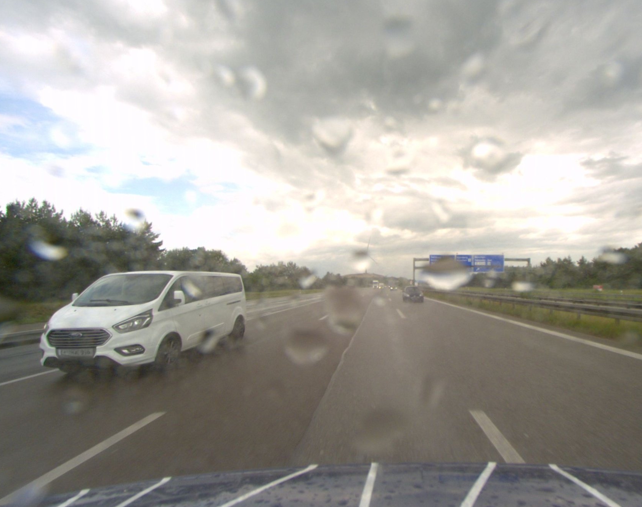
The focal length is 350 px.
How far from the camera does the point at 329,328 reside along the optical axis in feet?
43.6

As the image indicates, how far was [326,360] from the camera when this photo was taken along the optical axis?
7633 mm

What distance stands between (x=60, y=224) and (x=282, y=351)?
33459mm

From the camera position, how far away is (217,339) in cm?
903

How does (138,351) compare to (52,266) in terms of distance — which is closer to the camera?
(138,351)

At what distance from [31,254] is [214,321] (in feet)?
94.9

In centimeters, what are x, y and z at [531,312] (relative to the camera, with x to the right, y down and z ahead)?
(952, 261, 1420)

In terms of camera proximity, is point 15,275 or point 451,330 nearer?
point 451,330

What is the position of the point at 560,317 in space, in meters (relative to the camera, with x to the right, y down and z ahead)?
(8.86, 2.34, 11.38)

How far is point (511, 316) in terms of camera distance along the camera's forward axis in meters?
14.2

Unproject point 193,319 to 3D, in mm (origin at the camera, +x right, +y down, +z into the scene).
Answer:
(-2678, 1470, 7971)

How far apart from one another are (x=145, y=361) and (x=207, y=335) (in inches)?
77.9

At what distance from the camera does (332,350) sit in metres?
8.90

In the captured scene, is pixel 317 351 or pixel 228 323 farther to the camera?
pixel 228 323

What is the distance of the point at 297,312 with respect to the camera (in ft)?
72.4

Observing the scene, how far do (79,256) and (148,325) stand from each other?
31441mm

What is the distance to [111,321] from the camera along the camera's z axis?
6.78m

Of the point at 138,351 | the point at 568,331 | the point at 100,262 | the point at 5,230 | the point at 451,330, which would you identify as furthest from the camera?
the point at 100,262

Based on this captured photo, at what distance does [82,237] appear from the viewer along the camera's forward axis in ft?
119

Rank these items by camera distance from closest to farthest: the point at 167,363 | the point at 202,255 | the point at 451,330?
the point at 167,363, the point at 451,330, the point at 202,255

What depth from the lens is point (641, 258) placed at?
223 ft

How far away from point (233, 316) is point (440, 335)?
6.26 m

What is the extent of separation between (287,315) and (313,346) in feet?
36.3
